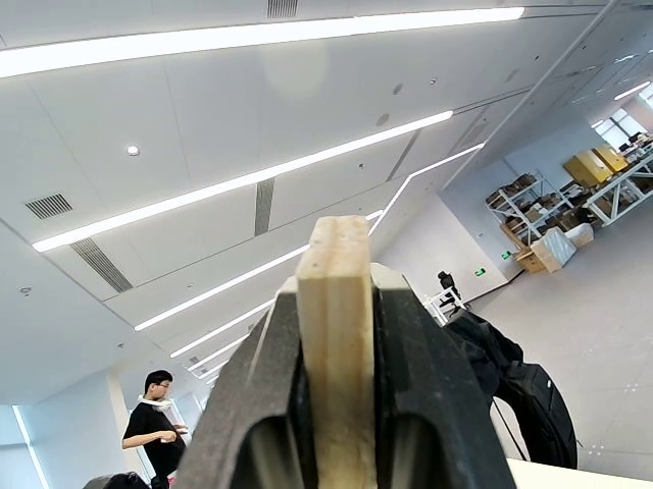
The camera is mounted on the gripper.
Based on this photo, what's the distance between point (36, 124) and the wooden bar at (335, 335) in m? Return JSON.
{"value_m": 2.17}
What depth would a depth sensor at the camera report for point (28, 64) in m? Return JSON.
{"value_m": 1.27}
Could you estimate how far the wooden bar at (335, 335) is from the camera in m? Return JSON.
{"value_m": 0.06}
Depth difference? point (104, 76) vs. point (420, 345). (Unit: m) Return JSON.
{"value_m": 1.43}
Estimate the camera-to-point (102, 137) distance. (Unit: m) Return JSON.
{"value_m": 1.72}
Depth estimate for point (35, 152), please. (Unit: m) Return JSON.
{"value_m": 1.59}
